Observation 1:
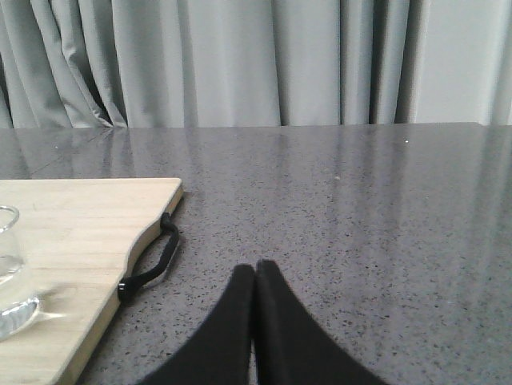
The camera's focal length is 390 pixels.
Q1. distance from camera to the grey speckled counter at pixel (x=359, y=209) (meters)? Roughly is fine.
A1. 0.39 m

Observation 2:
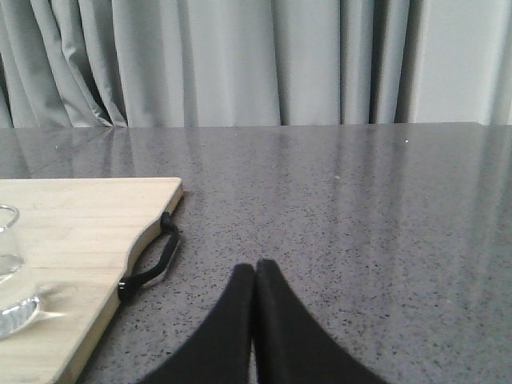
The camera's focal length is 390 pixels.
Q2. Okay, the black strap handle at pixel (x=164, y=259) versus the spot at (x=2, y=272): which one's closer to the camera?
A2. the spot at (x=2, y=272)

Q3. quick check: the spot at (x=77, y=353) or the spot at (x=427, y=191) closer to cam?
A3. the spot at (x=77, y=353)

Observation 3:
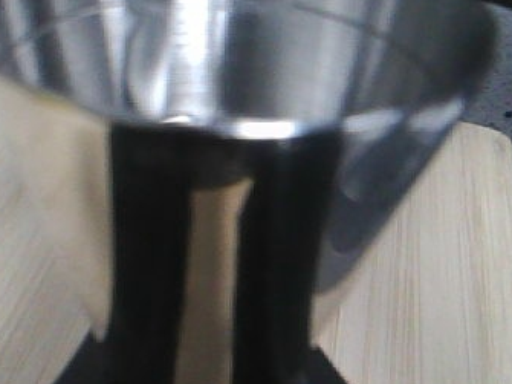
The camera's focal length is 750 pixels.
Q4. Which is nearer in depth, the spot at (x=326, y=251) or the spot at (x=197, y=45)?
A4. the spot at (x=326, y=251)

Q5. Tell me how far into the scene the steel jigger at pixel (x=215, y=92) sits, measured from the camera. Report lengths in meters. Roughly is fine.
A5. 0.09 m

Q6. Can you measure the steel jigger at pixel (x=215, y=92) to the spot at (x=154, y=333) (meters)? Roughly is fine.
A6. 0.03 m

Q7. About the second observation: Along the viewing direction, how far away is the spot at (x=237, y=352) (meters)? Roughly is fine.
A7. 0.07 m

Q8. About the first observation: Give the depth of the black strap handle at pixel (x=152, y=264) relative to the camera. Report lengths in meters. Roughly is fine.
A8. 0.31 m

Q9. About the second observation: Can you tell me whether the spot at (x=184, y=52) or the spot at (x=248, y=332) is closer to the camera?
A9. the spot at (x=248, y=332)

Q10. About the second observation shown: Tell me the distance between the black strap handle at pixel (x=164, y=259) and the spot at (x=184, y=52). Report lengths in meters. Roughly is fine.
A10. 0.53 m

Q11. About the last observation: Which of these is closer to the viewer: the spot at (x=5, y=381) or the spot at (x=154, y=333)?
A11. the spot at (x=154, y=333)

